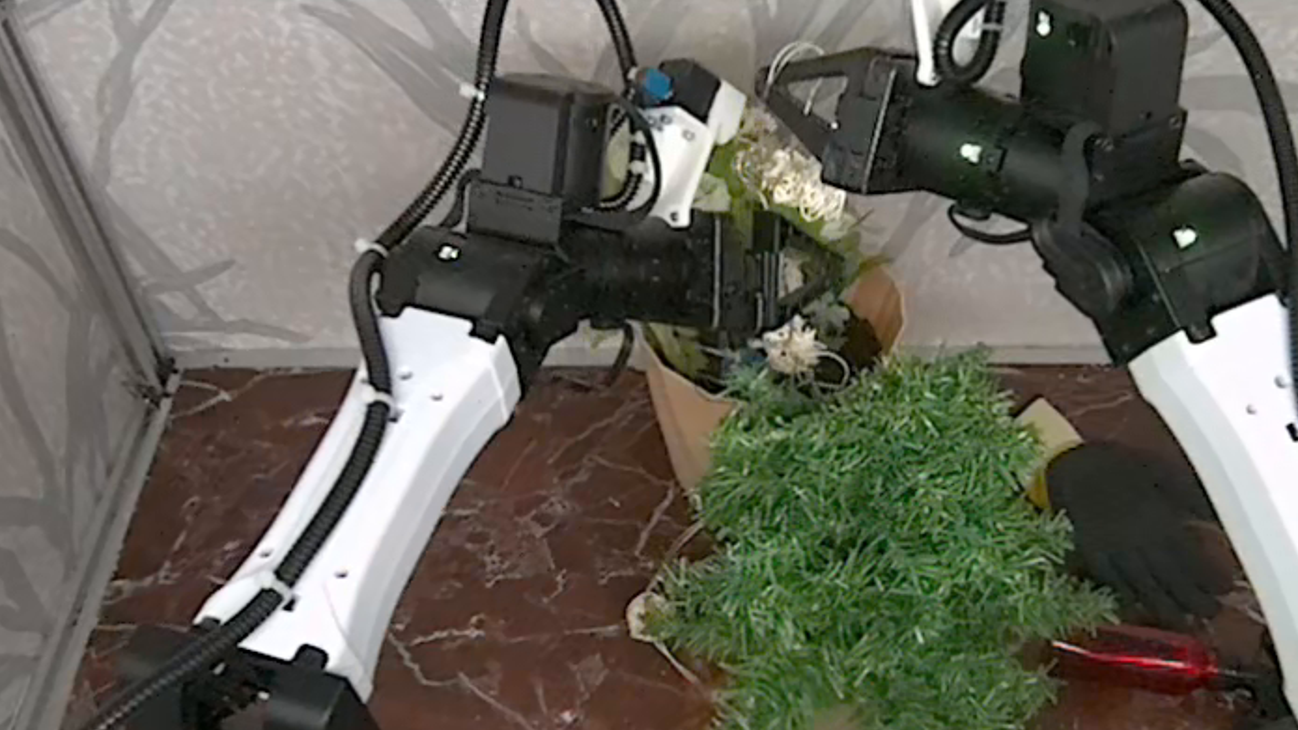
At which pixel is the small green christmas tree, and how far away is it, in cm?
(880, 594), 75.9 cm
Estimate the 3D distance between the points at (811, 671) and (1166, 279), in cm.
34.2
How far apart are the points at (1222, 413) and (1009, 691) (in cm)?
28.7
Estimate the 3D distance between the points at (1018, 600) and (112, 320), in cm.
83.6
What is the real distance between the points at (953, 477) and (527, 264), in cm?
26.1
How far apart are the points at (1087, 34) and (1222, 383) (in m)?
0.158
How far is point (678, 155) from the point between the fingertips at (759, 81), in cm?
6.6
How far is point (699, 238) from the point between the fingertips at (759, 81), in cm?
8.9
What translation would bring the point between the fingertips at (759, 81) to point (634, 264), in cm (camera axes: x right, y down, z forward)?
-6.8, 9.7, 0.7
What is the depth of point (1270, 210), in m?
0.597
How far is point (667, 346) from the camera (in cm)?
101.3
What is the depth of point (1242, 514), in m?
0.594
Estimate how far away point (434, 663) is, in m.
1.043
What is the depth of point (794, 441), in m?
0.707
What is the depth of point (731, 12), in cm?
102.2
